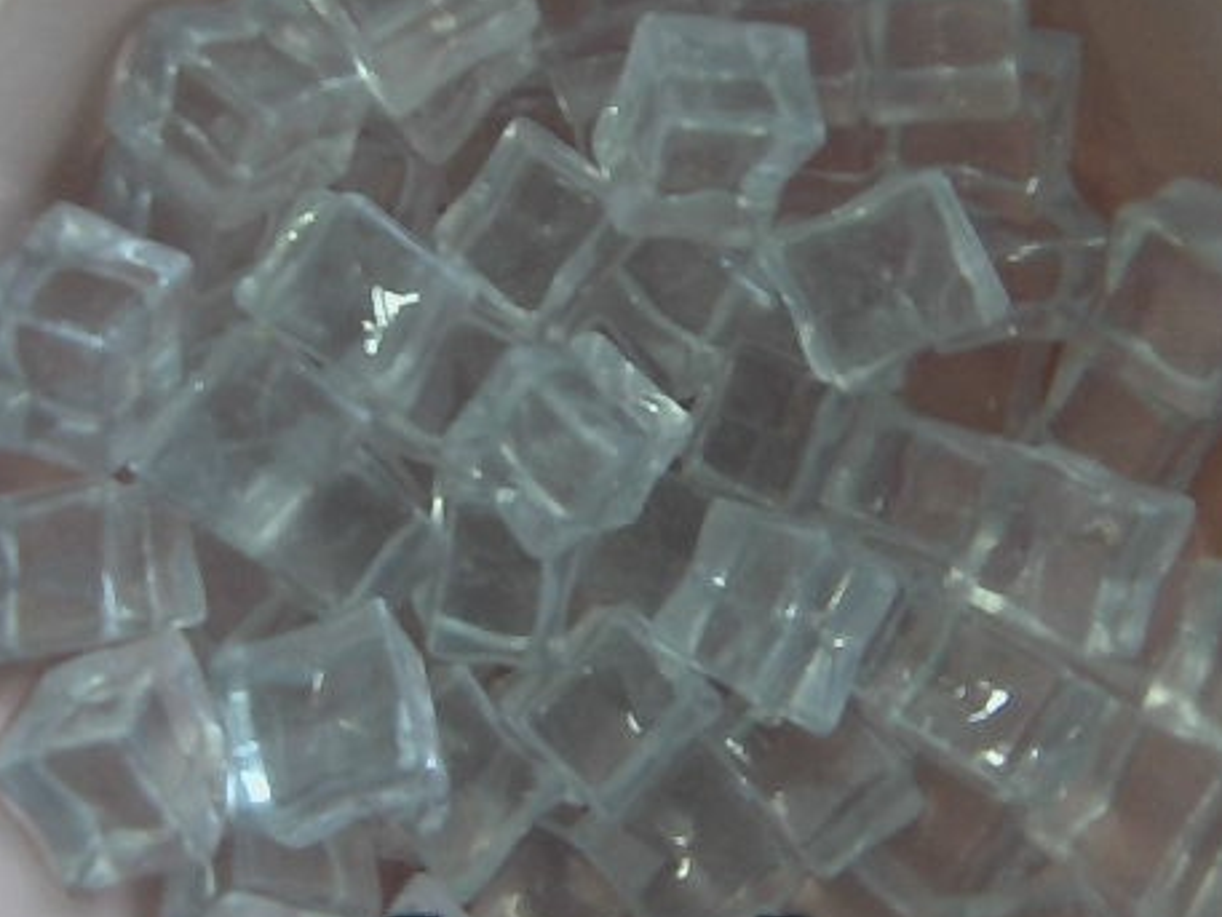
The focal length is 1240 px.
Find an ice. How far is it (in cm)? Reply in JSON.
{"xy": [105, 765], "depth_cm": 15.3}
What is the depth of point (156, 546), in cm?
15.9
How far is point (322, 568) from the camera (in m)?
0.167
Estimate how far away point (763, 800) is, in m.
0.179
